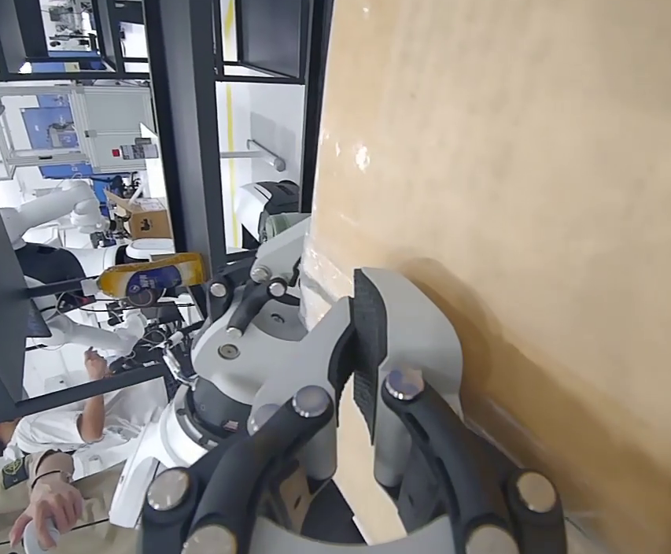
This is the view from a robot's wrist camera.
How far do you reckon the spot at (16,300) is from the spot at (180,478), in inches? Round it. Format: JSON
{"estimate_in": 33}

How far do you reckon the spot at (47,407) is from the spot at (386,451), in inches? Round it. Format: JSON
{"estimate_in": 27}

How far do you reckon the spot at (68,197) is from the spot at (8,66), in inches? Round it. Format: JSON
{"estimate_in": 19}

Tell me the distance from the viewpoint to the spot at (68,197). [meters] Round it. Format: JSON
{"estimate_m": 1.40}

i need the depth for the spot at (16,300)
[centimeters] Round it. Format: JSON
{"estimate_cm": 70}

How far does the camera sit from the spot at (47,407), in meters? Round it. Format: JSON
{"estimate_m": 0.60}

